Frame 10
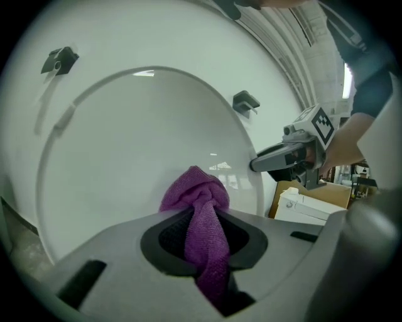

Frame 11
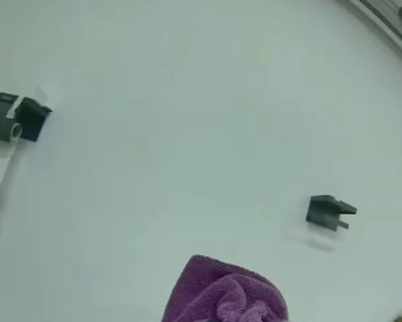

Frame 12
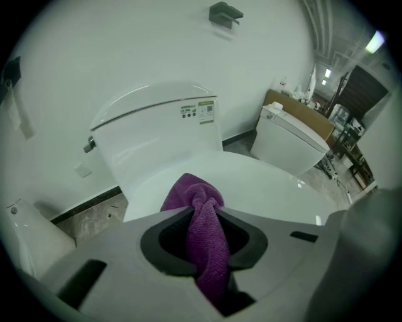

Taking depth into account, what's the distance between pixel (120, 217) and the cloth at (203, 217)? From pixel (120, 217) to the cloth at (203, 217) it is 79.8 cm.
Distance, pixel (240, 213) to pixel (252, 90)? From pixel (240, 213) to pixel (252, 90) it is 104.6 cm.
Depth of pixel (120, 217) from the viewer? The camera sees pixel (120, 217) at a depth of 50.3 cm.
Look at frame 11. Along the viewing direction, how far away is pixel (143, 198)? Measured from the camera, pixel (143, 198) is 60.9 cm away.
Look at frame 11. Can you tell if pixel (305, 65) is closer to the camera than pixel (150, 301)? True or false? False.
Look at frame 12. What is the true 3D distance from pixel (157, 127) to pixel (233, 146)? The distance from pixel (157, 127) to pixel (233, 146) is 96.4 cm.
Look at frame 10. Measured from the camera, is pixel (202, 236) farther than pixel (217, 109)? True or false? False.
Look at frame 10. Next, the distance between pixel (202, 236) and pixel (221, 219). From pixel (202, 236) to pixel (221, 219) it is 2.4 cm.
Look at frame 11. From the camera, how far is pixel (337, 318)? Relative to the camera, pixel (337, 318) sits at a depth of 59.2 cm.
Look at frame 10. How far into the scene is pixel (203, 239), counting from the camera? Pixel (203, 239) has a depth from the camera of 7.2 cm.
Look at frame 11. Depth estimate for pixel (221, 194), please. Pixel (221, 194) appears at a camera distance of 65.0 cm.
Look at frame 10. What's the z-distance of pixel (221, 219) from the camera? Looking through the camera, pixel (221, 219) is about 8.3 cm away.
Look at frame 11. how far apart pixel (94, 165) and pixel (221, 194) In the real scene, pixel (94, 165) and pixel (221, 194) are separated by 39.8 cm, point to point.
